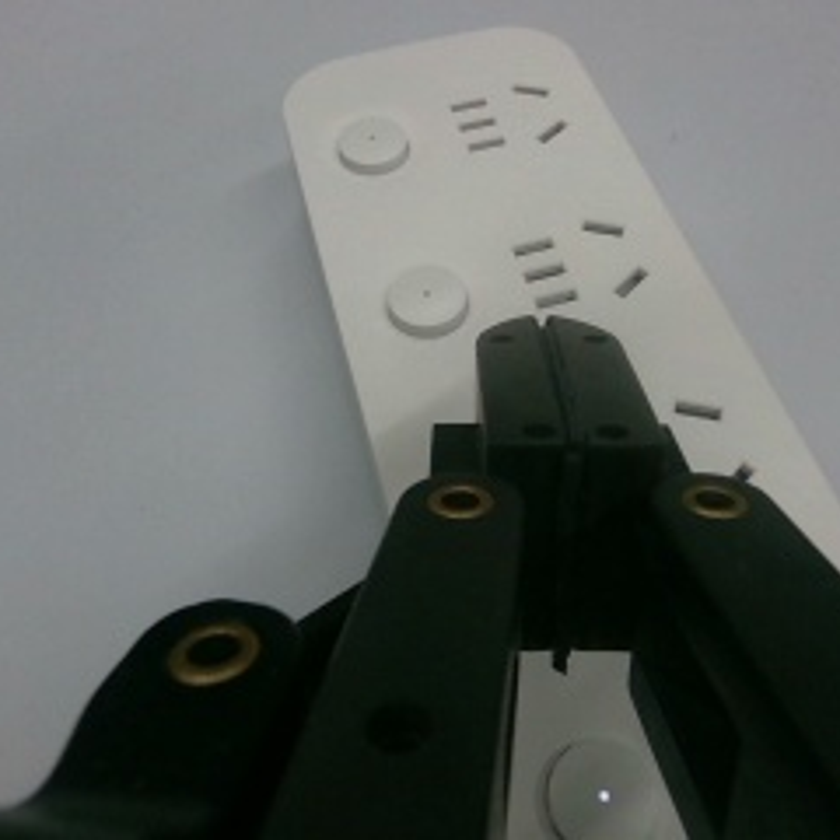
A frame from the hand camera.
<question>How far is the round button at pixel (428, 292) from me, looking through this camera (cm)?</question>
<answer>14 cm</answer>
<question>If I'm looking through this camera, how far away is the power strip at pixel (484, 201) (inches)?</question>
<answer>6 in</answer>
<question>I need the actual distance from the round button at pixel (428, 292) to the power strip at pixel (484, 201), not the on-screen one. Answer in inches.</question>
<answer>1 in</answer>
